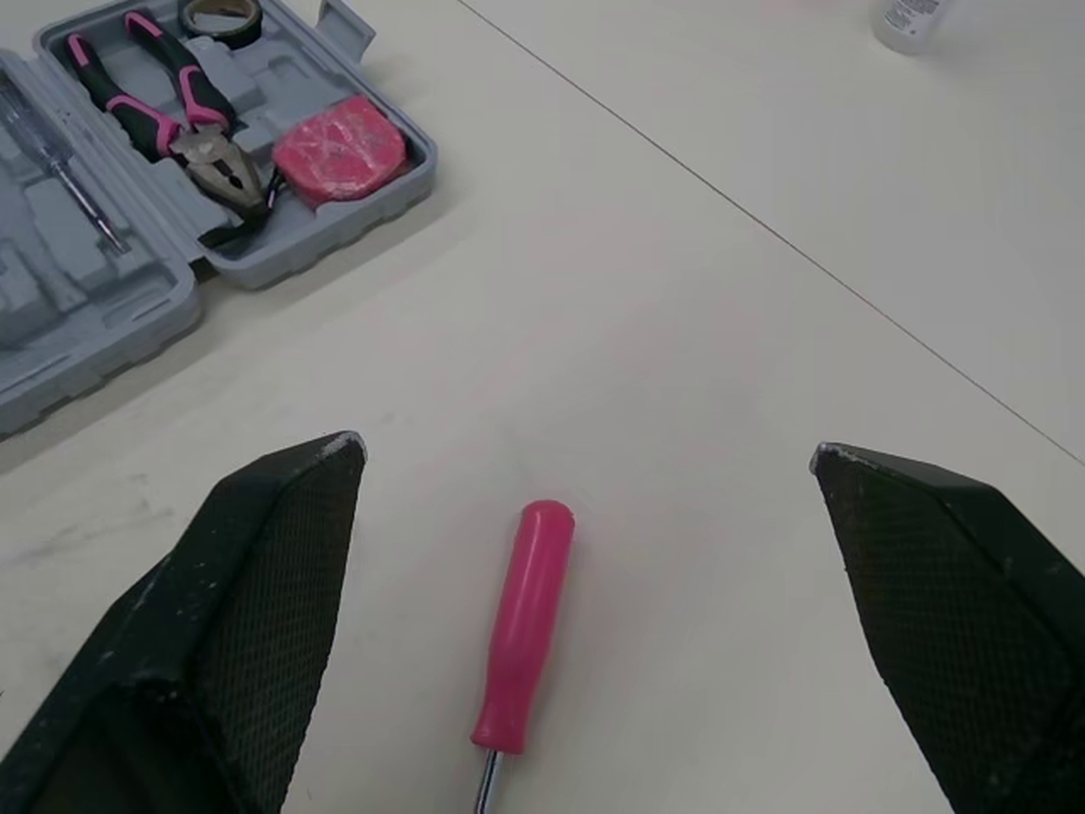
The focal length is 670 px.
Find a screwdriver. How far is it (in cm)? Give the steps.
Location: (521, 635)
Edge pixels: (491, 651), (544, 663)
Span in the image = sqrt((544 - 491)^2 + (663 - 651)^2) = 54 px
Real span ≈ 1.8 cm
Depth = focal length * real span / span in the image = 670 * 1.8 / 54 = 22.3 cm
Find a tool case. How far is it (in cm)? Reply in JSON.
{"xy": [122, 306], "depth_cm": 28.0}
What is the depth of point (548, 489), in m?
0.266
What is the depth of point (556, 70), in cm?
39.2
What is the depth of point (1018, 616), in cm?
6.2
